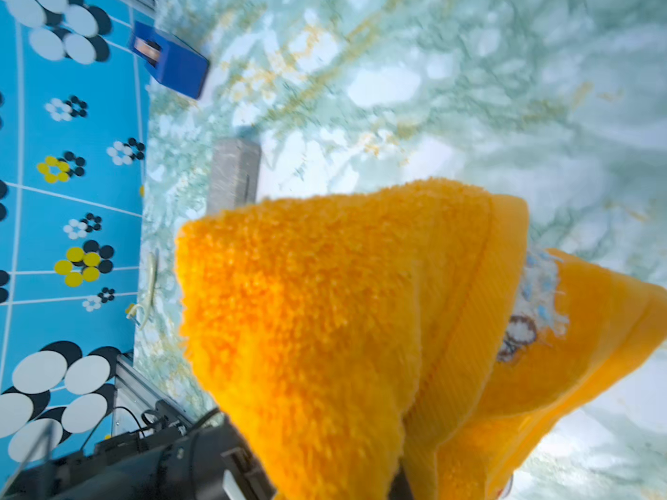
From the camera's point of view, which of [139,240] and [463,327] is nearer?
[463,327]

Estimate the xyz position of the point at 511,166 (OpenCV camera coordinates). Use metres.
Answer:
(0.142, -0.061, 0.255)

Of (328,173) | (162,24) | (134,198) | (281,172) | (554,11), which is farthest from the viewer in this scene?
(134,198)

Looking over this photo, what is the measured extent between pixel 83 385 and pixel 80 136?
0.469 meters

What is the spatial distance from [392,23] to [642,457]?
38.5 centimetres

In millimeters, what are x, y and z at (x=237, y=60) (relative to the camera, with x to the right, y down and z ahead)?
(-137, -255, 470)

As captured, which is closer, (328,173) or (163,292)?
(328,173)

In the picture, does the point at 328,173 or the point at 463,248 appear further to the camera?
the point at 328,173

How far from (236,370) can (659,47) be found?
0.308 m

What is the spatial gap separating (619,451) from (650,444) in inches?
0.70

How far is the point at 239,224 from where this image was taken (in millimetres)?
68

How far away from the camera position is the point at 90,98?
2.067 ft

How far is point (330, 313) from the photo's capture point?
0.060 m

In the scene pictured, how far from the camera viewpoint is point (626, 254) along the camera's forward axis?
0.212 meters

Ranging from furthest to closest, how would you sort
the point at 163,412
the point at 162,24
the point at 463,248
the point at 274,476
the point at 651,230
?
the point at 162,24
the point at 163,412
the point at 651,230
the point at 463,248
the point at 274,476

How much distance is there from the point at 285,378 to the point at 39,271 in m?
0.764

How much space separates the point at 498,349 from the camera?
79mm

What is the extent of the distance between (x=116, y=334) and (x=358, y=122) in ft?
2.250

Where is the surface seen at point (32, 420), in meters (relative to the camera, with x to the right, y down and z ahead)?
(-0.573, 0.305, 0.611)

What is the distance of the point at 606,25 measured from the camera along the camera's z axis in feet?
0.735

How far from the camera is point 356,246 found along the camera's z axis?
65 millimetres

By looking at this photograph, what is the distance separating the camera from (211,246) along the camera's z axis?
66 millimetres

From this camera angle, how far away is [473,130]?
27.2cm
